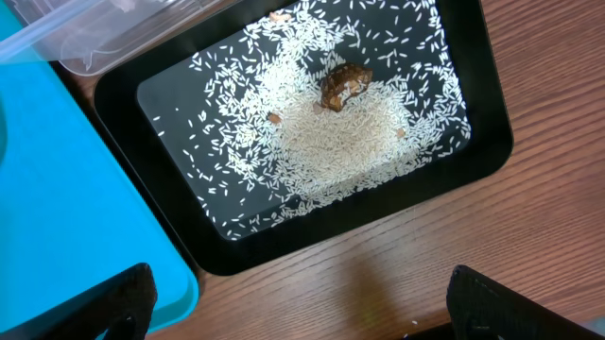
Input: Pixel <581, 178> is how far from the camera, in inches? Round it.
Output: ~11in
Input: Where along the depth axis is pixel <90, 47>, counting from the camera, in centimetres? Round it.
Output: ~22cm
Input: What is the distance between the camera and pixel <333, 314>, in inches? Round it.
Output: ~13in
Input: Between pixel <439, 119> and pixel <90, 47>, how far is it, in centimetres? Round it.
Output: ~28cm
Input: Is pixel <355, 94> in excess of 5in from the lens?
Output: yes
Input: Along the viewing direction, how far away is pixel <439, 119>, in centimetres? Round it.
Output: ~26cm
